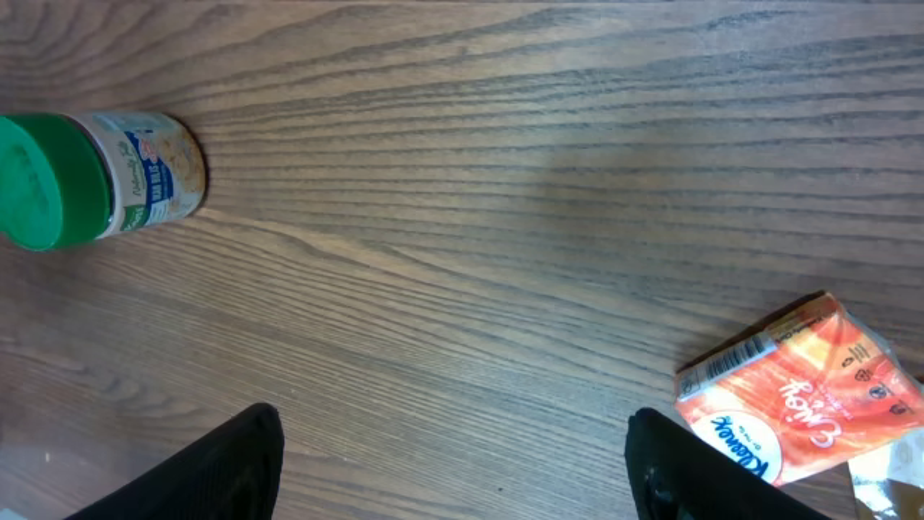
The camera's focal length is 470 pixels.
The orange packet is on the left or the right of the end effector?
Answer:
Right.
Gripper needs to go left or right to reach the jar?
Answer:
Left.
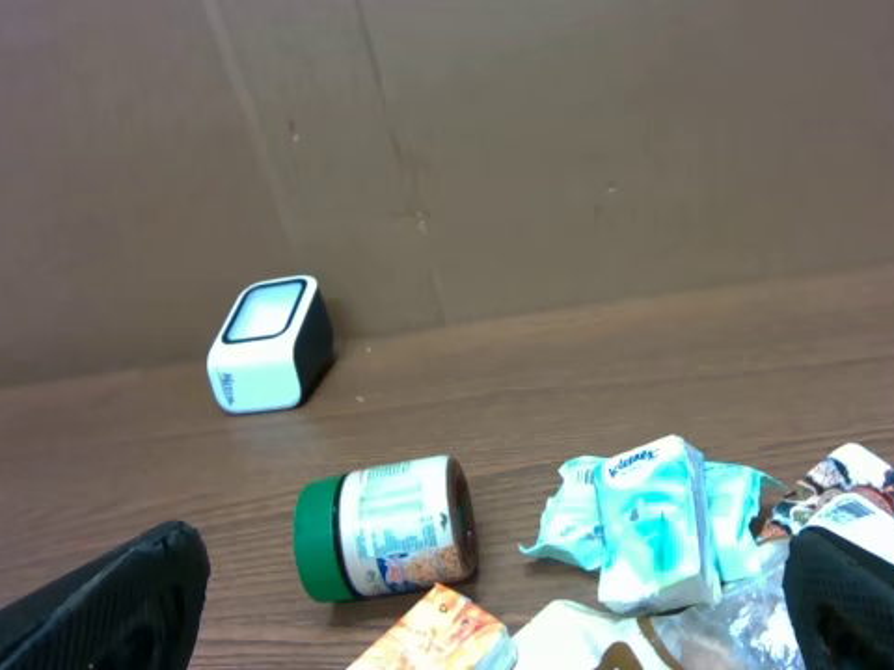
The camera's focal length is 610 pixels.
The orange packet is on the left or the right of the end effector?
Answer:
Left.
Gripper needs to go left or right to reach the jar?
Answer:
Left.
